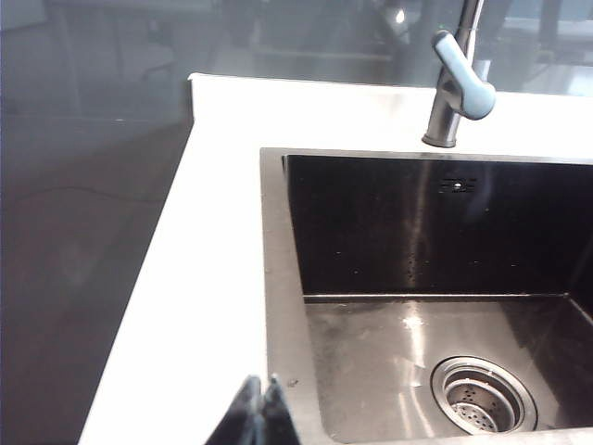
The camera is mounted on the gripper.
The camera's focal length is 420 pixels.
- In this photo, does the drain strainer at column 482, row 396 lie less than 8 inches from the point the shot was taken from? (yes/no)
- No
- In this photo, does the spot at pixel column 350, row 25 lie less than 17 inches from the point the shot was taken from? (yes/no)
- No
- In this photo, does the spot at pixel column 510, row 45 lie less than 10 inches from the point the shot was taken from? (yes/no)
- No
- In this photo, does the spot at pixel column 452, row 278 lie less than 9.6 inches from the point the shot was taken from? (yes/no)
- No
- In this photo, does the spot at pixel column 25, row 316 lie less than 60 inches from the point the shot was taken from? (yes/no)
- Yes
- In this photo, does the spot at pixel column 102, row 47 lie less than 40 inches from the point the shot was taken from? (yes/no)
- Yes
